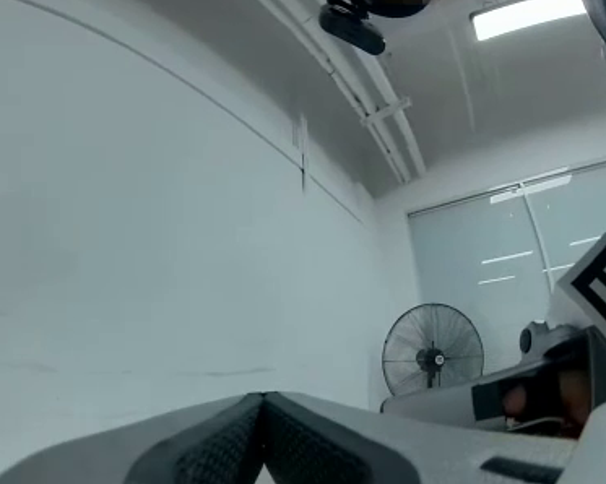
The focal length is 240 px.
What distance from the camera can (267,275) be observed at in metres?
0.982

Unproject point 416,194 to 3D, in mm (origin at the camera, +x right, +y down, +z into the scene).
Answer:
(1124, -483, 2405)

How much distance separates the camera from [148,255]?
1.955ft

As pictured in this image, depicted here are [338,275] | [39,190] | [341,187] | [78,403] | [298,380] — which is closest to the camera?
[78,403]

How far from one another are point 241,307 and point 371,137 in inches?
108.15

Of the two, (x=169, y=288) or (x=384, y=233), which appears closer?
(x=169, y=288)

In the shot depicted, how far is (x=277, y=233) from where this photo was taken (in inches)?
43.83

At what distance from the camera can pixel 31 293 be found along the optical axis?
1.069 feet

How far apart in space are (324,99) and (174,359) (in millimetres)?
2519

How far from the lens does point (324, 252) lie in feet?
4.704

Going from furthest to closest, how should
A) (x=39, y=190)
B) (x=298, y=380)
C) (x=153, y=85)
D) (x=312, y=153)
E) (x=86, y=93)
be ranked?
(x=312, y=153), (x=298, y=380), (x=153, y=85), (x=86, y=93), (x=39, y=190)

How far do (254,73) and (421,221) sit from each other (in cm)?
188.3

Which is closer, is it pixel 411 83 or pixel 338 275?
pixel 338 275

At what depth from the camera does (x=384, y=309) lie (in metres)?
2.128

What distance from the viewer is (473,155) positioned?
2162 mm

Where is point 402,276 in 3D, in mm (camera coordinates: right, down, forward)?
(925, 307, 2250)

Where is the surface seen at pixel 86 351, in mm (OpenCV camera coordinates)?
(-487, 243, 390)

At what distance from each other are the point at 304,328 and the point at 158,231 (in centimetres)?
77.0

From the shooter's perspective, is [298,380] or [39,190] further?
[298,380]

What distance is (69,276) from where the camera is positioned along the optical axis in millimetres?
406

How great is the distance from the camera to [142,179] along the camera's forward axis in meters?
0.635

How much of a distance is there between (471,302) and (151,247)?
228.2 centimetres

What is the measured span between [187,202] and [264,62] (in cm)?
139.8
